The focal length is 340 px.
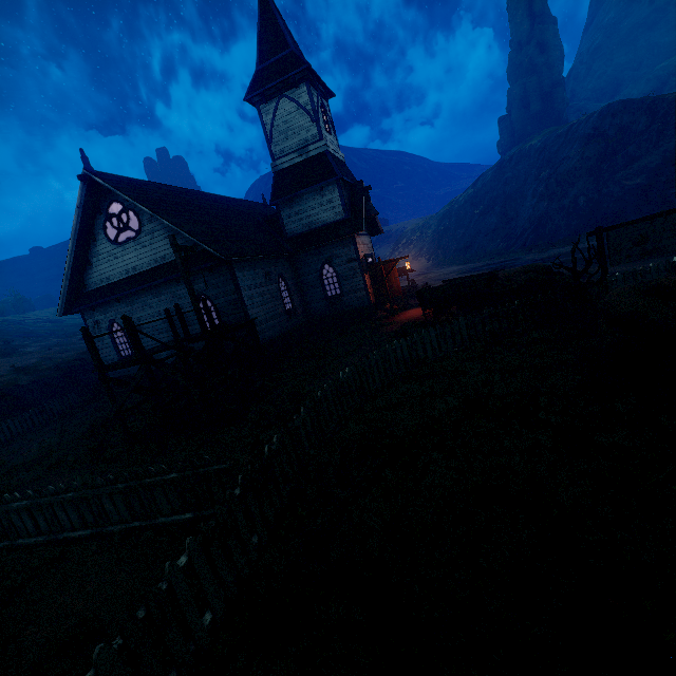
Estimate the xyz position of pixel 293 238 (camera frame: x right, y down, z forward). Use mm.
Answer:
(-2600, -5782, 19578)

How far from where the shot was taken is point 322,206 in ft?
61.4

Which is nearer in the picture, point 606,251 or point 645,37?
point 606,251

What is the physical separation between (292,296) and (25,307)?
7817cm

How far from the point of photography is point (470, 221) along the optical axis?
53.0 metres

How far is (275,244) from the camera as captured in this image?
18.8 m

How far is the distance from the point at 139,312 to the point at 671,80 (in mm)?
86466

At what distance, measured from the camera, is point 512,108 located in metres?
61.2

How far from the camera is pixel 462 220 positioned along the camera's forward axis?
55344mm

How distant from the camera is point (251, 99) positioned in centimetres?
1859

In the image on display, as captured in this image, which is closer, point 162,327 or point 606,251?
point 162,327

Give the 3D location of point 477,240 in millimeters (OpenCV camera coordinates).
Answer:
(20276, -14155, 48969)

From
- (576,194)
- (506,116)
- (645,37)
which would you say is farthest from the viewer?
(645,37)

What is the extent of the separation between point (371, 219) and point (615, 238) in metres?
13.5

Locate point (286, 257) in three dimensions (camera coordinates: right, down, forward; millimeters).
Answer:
(-2953, -4658, 19484)

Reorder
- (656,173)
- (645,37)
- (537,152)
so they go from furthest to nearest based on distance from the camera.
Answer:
1. (645,37)
2. (537,152)
3. (656,173)

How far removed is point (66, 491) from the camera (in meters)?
5.73

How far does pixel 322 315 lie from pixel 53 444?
13.4 m

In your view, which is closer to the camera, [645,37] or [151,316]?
[151,316]

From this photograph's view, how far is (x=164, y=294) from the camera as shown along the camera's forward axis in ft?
52.7

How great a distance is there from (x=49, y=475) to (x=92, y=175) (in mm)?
12175

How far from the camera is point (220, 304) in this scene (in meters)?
15.3

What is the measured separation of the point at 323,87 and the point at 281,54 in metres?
2.70
